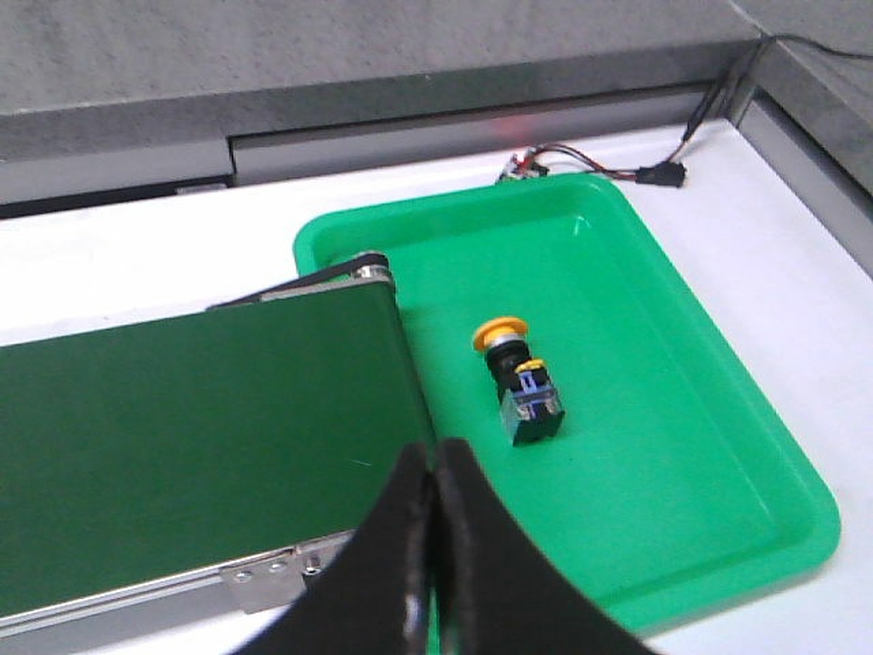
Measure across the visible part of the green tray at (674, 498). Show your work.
Real size ≈ 33.0 cm
Opposite edges: (431, 198), (759, 588)
Apparent size = √((759 − 431)² + (588 − 198)²) = 510 px
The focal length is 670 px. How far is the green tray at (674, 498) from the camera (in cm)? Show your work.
Distance from the camera = focal length × real size / apparent size = 670 × 33.0 / 510 = 43.4 cm
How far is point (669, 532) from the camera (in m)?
0.39
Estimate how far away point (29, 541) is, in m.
0.30
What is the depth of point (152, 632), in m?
0.34
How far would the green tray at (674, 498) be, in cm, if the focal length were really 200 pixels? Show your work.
Distance from the camera = focal length × real size / apparent size = 200 × 33.0 / 510 = 12.9 cm
